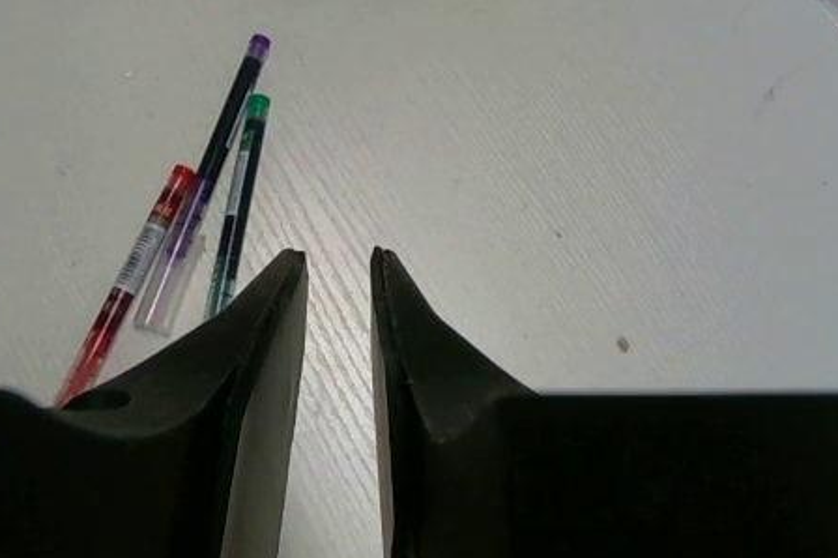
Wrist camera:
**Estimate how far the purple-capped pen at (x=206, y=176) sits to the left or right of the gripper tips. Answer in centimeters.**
left by 6.5 centimeters

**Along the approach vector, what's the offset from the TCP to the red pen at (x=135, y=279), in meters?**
0.077 meters

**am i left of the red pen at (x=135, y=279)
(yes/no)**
no

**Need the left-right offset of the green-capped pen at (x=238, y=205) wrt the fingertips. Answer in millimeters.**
left by 50 millimeters

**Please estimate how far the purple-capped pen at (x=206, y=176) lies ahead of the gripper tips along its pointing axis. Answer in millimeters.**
122 millimeters

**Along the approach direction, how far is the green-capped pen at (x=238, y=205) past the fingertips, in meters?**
0.110 meters

